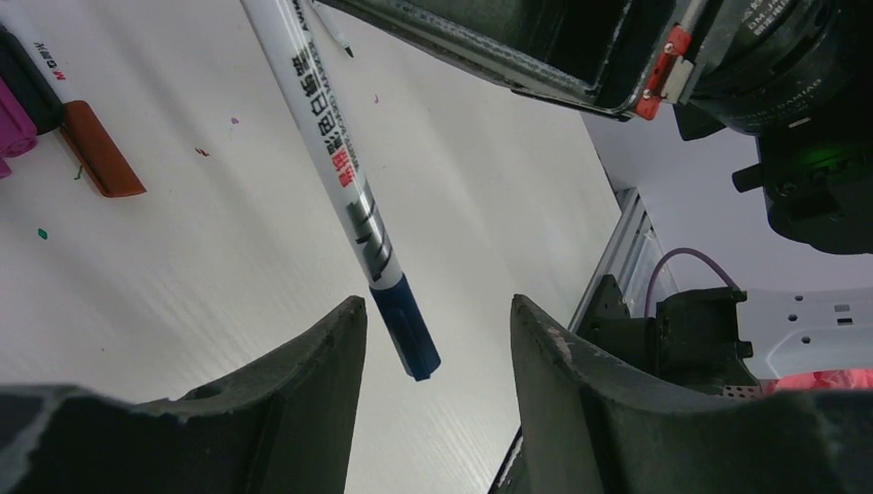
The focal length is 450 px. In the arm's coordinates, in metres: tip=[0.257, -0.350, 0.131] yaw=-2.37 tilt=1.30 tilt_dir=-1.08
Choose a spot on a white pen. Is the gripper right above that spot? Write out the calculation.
White pen: at (335, 154)
Going straight down, the gripper lands at: (275, 335)
Error right in the picture ≈ -0.058 m, after correcting for the viewing angle (in raw pixels, the point is right of the landing spot)
Error up in the picture ≈ 0.023 m
Picture right, in the arm's axes = (cos(yaw), sin(yaw)) = (cos(-2.37), sin(-2.37)) = (-0.717, -0.697)
Picture up, in the arm's axes = (-sin(yaw), cos(yaw)) = (0.697, -0.717)
Move = error right · picture right + error up · picture up = -0.058 · (-0.717, -0.697) + 0.023 · (0.697, -0.717) = (0.058, 0.024) m
Goal = tip + move = (0.257, -0.350) + (0.058, 0.024) = (0.315, -0.326) m
Length of the move = √(0.058² + 0.024²) = 0.063 m
Lined up (within 0.02 m)? 0.063 ≥ 0.02, so no
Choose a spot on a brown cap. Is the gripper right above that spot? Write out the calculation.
Brown cap: at (100, 162)
Going straight down, the gripper lands at: (275, 335)
Error right in the picture ≈ -0.089 m
Error up in the picture ≈ 0.062 m
Picture right, in the arm's axes = (cos(yaw), sin(yaw)) = (cos(-2.37), sin(-2.37)) = (-0.717, -0.697)
Picture up, in the arm's axes = (-sin(yaw), cos(yaw)) = (0.697, -0.717)
Move = error right · picture right + error up · picture up = -0.089 · (-0.717, -0.697) + 0.062 · (0.697, -0.717) = (0.107, 0.018) m
Goal = tip + move = (0.257, -0.350) + (0.107, 0.018) = (0.364, -0.332) m
Length of the move = √(0.107² + 0.018²) = 0.109 m
Lined up (within 0.02 m)? 0.109 ≥ 0.02, so no
